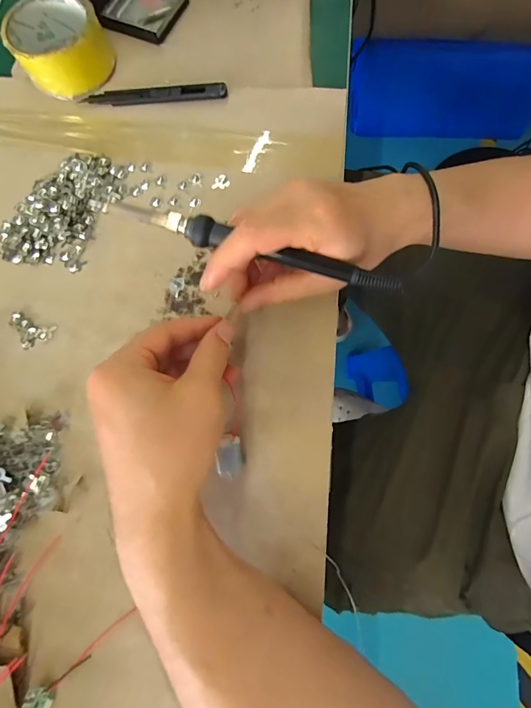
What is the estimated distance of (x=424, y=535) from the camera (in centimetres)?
38.6

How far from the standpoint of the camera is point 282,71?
0.345 m

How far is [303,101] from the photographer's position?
0.340 metres

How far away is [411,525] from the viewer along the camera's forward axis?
0.393 meters

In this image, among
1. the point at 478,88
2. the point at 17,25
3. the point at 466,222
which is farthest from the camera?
the point at 478,88

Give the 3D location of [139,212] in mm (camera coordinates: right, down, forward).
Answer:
(-83, -95, 248)

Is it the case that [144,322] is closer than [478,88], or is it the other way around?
[144,322]

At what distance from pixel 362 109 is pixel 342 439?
1058mm

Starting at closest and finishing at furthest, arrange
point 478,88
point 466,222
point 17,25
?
point 466,222, point 17,25, point 478,88

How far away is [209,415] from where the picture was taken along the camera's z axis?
0.762 feet

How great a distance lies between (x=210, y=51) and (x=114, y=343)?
0.311m

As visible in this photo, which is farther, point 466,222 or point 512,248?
point 512,248

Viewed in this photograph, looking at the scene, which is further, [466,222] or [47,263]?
[47,263]

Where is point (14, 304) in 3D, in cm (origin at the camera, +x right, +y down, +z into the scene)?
(-21.2, -4.5, 33.6)

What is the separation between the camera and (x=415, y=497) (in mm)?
407

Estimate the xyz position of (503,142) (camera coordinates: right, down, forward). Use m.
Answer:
(0.760, -0.674, 1.095)

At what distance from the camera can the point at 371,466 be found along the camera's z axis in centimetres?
43.2

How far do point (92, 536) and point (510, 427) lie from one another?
35.8 cm

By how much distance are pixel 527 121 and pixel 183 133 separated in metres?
1.159

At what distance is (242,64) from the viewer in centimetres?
35.0

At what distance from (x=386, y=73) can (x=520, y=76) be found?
0.344 metres

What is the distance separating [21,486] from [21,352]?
0.101 meters

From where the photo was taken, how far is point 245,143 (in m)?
0.339
